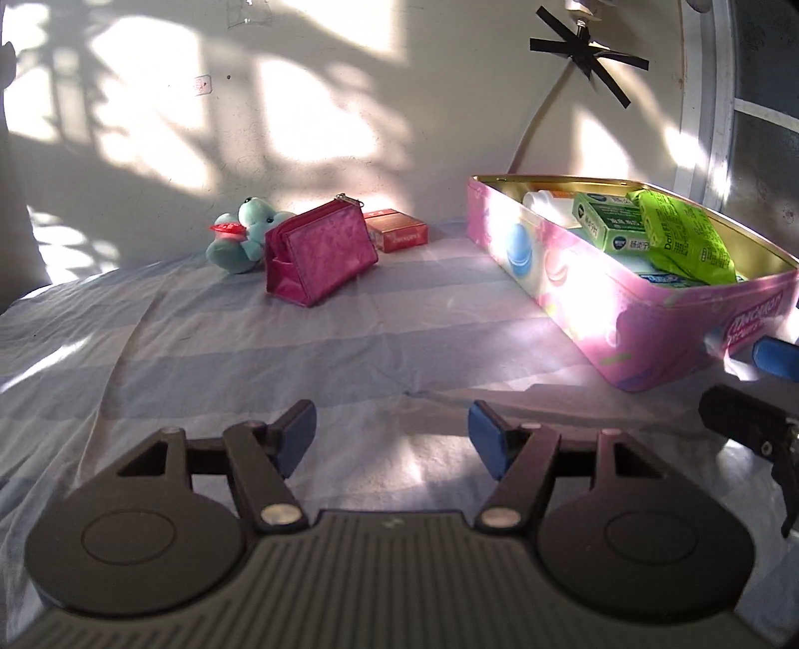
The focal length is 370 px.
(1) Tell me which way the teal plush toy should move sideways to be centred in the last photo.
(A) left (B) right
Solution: (B)
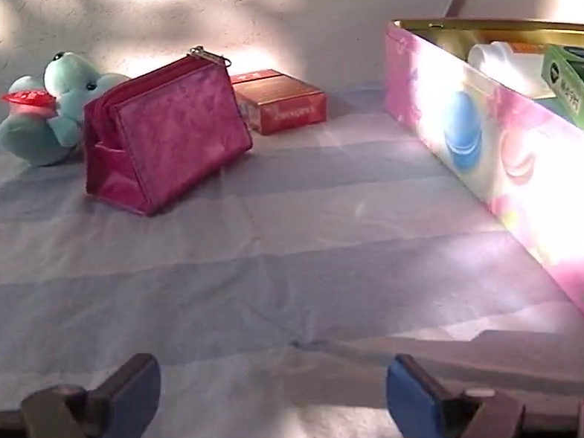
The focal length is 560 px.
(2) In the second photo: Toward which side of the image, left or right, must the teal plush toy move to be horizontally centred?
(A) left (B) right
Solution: (B)
